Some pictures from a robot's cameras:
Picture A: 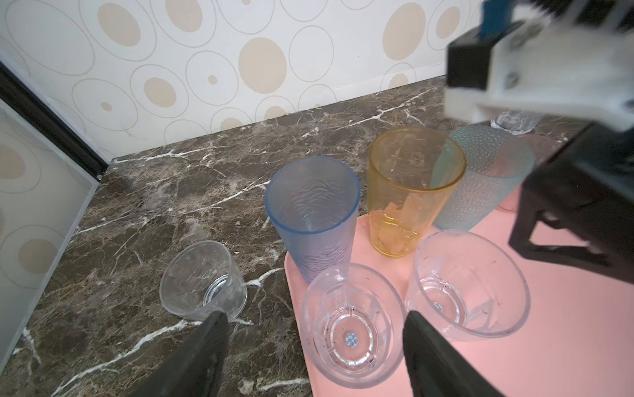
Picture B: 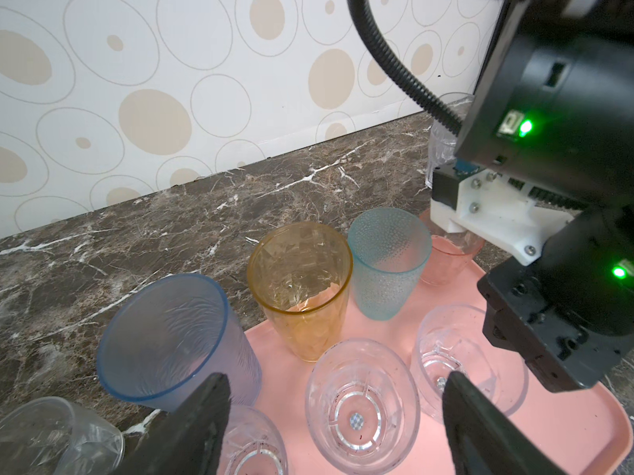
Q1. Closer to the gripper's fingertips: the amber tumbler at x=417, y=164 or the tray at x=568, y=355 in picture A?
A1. the amber tumbler

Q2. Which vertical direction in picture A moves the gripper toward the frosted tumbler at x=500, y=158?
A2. up

